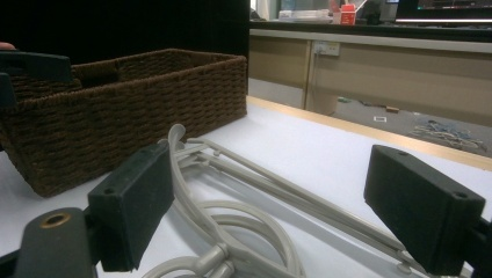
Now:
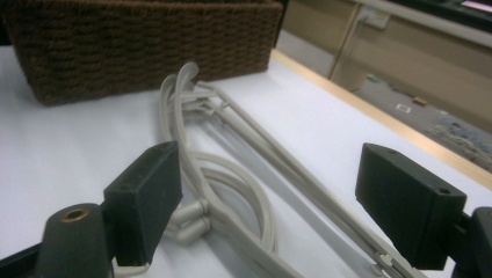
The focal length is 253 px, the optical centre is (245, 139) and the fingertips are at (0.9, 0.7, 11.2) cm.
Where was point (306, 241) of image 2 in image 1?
[330, 259]
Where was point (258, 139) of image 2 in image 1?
[257, 176]
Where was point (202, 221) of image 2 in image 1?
[225, 266]
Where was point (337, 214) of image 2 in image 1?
[350, 225]
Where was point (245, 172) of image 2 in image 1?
[253, 209]
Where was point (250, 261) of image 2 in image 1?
out of view
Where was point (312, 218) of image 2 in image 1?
[328, 236]
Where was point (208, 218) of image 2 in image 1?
[230, 261]
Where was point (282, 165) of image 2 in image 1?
[286, 193]
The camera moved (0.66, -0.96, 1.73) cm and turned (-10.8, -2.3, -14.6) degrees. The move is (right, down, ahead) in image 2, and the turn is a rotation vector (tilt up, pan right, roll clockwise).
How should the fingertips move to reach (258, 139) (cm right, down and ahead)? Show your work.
In image 1: (257, 176)
Lens distortion: small
Corrected for the turn = (257, 176) rotated by (10.8, 2.3, 14.6) degrees = (263, 132)
Disparity in y = 132 - 139 = -7 px, too small to triangulate
Depth by eye ≈ 30.8 cm
Right of the camera = (x - centre x) × depth / focal length = (258 - 245) × 30.8 / 253 = 1.6 cm
Down from the camera = (y - centre y) × depth / focal length = (139 - 139) × 30.8 / 253 = 0.0 cm
From the fingertips = (right, down, depth) - fingertips = (1.6, 0.0, 30.8) - (0.9, 0.7, 11.2) = (0.7, -0.7, 19.6) cm
Between the fingers? no
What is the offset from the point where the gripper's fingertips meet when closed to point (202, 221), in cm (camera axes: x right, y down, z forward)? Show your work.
In image 1: (225, 266)
Lens distortion: small
Corrected for the turn = (225, 266) rotated by (10.8, 2.3, 14.6) degrees = (213, 204)
Disparity in y = 204 - 221 = -17 px
Pixels from centre = 204 - 139 = 65 px
Depth = (focal length × move down - pixels from centre × move ahead) / disparity = (253 × (-0.96) - 65 × 1.73) / (-17) = (-242.88 - 112.45) / (-17) = -355.33 / (-17) = 20.9 cm
Right of the camera = (x - centre x) × depth / focal length = (202 - 245) × 20.9 / 253 = -3.6 cm
Down from the camera = (y - centre y) × depth / focal length = (221 - 139) × 20.9 / 253 = 6.8 cm
From the fingertips = (right, down, depth) - fingertips = (-3.6, 6.8, 20.9) - (0.9, 0.7, 11.2) = (-4.5, 6.1, 9.7) cm
Between the fingers? no
